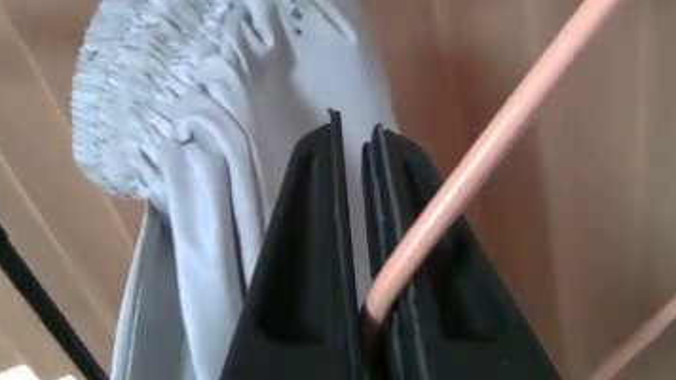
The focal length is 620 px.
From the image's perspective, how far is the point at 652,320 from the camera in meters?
0.767

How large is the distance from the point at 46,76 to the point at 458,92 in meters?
0.438

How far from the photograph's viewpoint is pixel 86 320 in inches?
37.68

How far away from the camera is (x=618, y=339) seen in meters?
0.803

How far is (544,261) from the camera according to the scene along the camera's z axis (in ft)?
2.440

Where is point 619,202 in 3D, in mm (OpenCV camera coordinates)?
(299, 13, 668)

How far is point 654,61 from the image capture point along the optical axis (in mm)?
567

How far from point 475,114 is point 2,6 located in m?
0.489

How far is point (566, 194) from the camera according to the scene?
677mm

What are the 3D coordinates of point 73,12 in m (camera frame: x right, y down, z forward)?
(-0.263, -0.177, 0.604)

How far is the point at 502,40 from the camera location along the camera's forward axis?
583mm

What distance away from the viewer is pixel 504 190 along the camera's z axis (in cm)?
68.9

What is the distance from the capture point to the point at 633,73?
1.889 feet

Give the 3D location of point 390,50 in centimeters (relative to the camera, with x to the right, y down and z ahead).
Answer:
(5.2, -13.7, 61.0)
